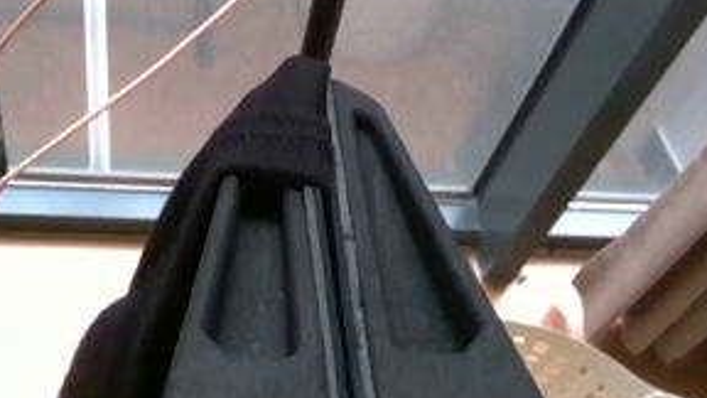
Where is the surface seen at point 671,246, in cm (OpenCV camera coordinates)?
(45.8, 6.6, 124.0)

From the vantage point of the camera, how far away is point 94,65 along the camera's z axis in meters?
1.236

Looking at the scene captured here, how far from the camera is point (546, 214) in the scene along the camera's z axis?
1366 mm

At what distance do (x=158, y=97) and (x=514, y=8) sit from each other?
591 mm

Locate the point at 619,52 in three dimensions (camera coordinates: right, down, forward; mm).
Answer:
(346, -195, 1089)

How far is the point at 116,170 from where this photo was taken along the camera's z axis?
56.12 inches

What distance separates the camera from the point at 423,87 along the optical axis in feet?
4.539

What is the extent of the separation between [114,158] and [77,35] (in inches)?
11.82

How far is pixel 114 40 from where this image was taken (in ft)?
3.957

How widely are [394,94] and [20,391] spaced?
77.9cm

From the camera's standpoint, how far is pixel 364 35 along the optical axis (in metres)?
1.264

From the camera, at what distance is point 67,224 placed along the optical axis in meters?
1.357

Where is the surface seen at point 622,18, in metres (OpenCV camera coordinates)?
(0.347, -0.238, 1.077)

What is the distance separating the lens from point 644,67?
108.0 cm

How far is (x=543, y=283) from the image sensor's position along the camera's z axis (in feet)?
4.996
